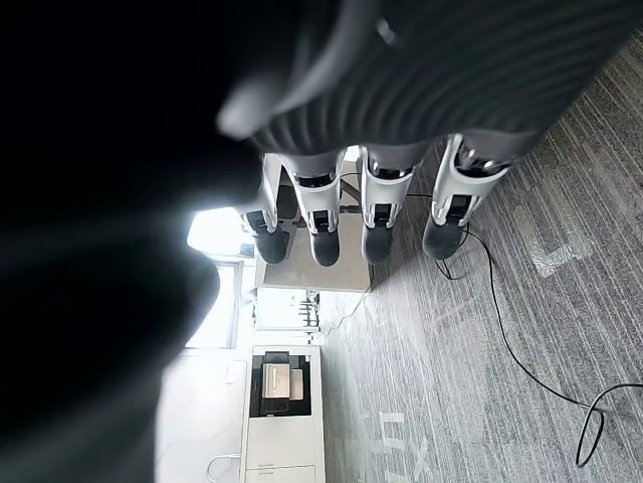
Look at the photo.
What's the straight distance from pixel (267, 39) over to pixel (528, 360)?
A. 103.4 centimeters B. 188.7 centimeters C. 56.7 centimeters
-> A
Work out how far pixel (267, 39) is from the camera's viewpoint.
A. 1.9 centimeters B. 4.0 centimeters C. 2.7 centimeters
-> B
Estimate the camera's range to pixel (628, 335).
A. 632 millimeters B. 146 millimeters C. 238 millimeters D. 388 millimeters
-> A
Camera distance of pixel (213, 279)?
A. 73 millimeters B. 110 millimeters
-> A
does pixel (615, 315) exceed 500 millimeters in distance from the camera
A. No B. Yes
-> B
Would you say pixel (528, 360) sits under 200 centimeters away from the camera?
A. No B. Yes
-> B
